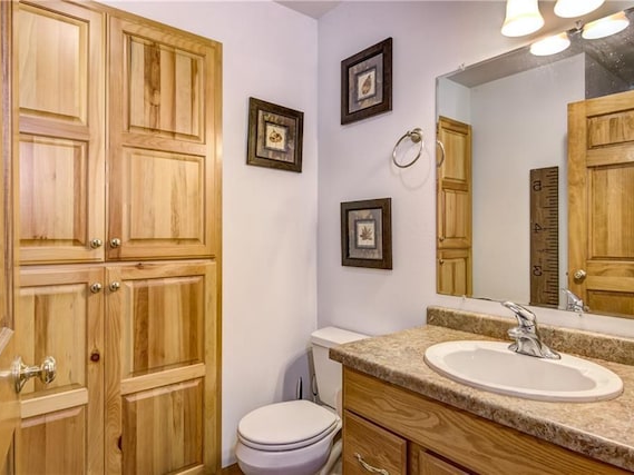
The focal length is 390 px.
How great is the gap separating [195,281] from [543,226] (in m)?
1.36

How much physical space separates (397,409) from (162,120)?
1.39m

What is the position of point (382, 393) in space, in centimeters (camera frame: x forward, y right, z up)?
(108, 18, -44)

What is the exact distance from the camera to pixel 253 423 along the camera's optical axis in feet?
5.13

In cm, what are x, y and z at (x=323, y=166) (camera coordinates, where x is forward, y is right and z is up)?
(214, 4, 39)

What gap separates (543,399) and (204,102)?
64.1 inches

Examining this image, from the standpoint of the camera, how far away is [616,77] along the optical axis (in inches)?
44.4

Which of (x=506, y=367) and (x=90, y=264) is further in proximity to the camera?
(x=90, y=264)

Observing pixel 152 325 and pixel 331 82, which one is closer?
pixel 152 325

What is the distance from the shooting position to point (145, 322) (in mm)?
1554

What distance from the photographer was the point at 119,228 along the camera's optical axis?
58.9 inches

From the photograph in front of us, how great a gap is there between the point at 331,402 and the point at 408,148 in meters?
1.20

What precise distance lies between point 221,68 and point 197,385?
142 cm

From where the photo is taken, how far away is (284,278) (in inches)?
80.5

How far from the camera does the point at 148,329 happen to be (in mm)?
1564

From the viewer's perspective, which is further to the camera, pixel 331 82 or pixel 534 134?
pixel 331 82

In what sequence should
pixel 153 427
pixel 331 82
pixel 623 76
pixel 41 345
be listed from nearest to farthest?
pixel 623 76 < pixel 41 345 < pixel 153 427 < pixel 331 82

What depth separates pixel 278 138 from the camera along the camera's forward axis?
199 cm

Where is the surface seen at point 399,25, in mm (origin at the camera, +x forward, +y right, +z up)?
(1723, 367, 946)

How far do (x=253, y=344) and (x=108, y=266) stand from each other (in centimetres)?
77

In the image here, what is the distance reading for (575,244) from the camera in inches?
47.4

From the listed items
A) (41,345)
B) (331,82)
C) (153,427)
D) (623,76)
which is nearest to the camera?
(623,76)

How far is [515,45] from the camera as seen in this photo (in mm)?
1335
